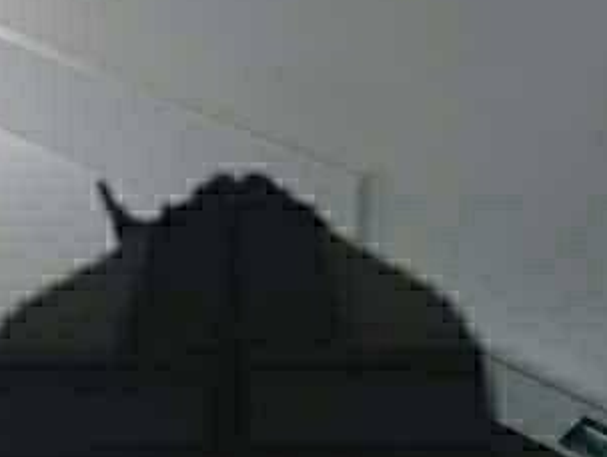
the spot at (x=459, y=143) camera distance: 85.3 centimeters.
lens-to-spot at (x=587, y=219) distance: 81.5 centimeters.
farther of the spot at (x=225, y=129) and the spot at (x=511, y=85): The spot at (x=225, y=129).
the spot at (x=33, y=83) camera distance: 111.3 centimeters.
the spot at (x=7, y=207) → the spot at (x=511, y=85) length: 44.8 centimeters.
lens-to-spot at (x=11, y=239) distance: 100.5 centimeters.
